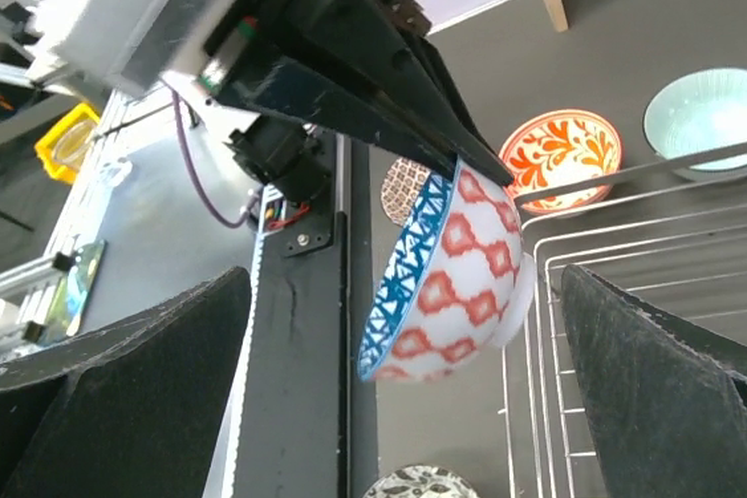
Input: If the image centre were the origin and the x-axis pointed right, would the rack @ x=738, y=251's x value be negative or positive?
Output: positive
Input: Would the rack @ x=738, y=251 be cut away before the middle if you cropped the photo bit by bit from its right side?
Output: yes
